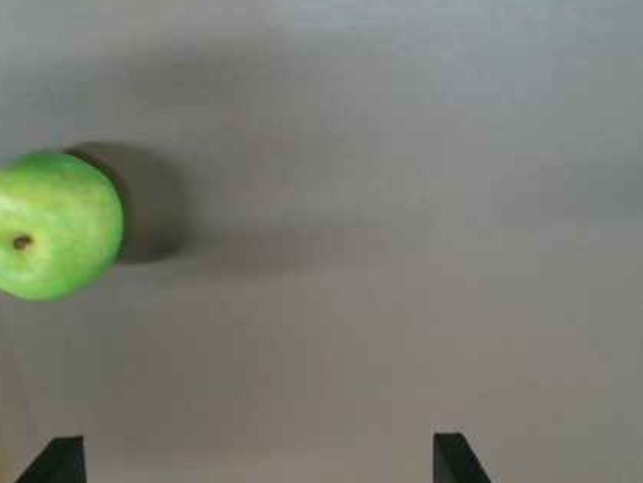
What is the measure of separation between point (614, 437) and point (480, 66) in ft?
0.904

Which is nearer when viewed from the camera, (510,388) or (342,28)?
(342,28)

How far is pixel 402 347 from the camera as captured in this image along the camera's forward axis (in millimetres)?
395

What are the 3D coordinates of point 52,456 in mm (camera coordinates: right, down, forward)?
(-62, 49, 134)

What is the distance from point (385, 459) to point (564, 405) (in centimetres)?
12.9

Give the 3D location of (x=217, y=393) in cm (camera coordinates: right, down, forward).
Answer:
(-7.3, 10.6, 41.2)

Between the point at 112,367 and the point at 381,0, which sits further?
the point at 112,367

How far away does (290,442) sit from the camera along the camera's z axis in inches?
16.73

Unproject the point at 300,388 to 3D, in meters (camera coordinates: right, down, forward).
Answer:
(-0.015, 0.101, 0.408)

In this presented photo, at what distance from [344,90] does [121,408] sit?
0.888ft

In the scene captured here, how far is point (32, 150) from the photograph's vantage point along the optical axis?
1.152ft

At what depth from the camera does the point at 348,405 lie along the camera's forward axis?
0.413 meters

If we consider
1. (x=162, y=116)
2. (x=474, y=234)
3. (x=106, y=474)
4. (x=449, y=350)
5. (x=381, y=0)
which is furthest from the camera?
(x=106, y=474)

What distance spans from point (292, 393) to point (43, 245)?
0.640ft

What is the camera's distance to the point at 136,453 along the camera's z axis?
43.2cm

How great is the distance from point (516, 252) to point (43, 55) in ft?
1.002

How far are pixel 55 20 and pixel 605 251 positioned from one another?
35.2 centimetres

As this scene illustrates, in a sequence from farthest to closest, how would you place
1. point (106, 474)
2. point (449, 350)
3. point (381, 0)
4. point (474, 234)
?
1. point (106, 474)
2. point (449, 350)
3. point (474, 234)
4. point (381, 0)

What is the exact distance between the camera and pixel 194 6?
12.60 inches

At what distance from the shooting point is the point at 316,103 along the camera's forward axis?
0.338 meters

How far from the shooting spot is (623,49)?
0.326 meters

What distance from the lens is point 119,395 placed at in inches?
16.29

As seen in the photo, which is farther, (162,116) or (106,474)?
(106,474)
